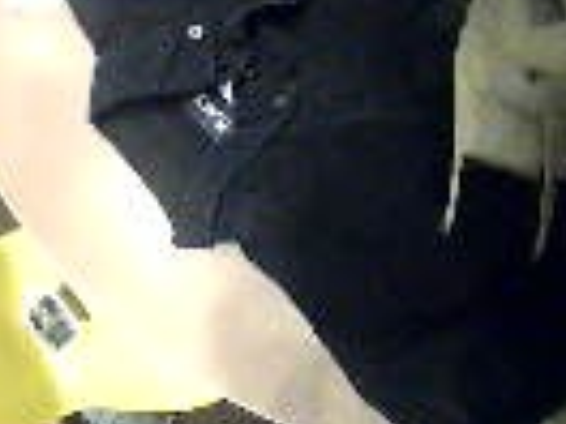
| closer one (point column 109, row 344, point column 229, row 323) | Point column 229, row 323 |
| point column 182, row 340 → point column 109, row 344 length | 48 centimeters |
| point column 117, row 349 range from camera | 57 centimeters |
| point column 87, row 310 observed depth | 58 centimeters |
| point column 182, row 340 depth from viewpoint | 22 centimeters |
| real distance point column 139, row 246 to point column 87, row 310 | 51 centimeters |
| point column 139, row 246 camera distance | 22 centimeters |
